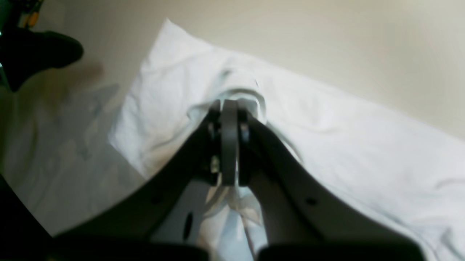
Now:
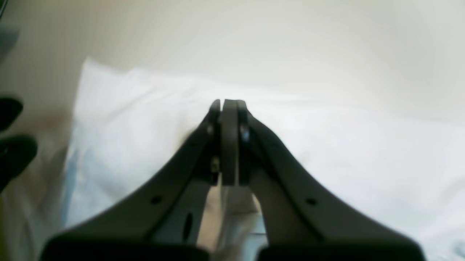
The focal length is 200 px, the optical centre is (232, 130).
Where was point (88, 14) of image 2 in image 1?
out of view
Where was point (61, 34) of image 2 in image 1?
out of view
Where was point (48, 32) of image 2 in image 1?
out of view
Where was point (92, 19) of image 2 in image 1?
out of view
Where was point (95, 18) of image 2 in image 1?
out of view
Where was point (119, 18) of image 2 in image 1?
out of view
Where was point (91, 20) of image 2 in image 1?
out of view
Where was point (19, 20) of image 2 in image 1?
out of view
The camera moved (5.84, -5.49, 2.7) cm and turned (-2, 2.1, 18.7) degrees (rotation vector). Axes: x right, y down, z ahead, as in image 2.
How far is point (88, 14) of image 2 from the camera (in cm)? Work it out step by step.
In image 1: out of view, so can't triangulate
Estimated depth ≈ 30.6 cm
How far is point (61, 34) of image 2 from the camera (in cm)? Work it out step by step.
In image 1: out of view, so can't triangulate
Estimated depth ≈ 32.7 cm
